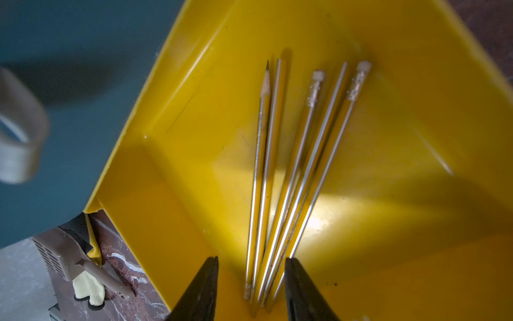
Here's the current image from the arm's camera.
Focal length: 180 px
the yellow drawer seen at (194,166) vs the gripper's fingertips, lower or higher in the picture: higher
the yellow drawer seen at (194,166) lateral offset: 5 centimetres to the left
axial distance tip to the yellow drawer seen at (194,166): 8 centimetres
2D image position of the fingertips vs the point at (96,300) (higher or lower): higher
